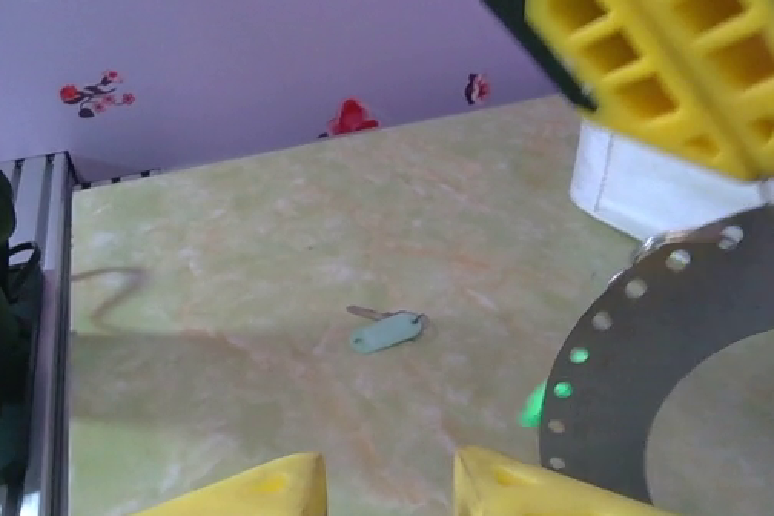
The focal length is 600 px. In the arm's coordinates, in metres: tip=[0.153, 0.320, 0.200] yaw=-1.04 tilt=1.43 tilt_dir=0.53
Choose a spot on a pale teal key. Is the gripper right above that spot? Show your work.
Pale teal key: pixel (389, 329)
Going straight down, the gripper lands: below the image
Gap right in the image ≈ 0.002 m
Gap up in the image ≈ 0.243 m
Image right, in the arm's axes = (cos(yaw), sin(yaw)) = (cos(-1.04), sin(-1.04)) = (0.506, -0.862)
Image up, in the arm's axes = (-sin(yaw), cos(yaw)) = (0.862, 0.506)
Move = gap right × image right + gap up × image up = 0.002 × (0.506, -0.862) + 0.243 × (0.862, 0.506) = (0.210, 0.121) m
Target = tip + move = (0.153, 0.320) + (0.210, 0.121) = (0.363, 0.441) m
Distance to move = √(0.210² + 0.121²) = 0.242 m
Lined up (within 0.02 m)? 0.242 ≥ 0.02, so no
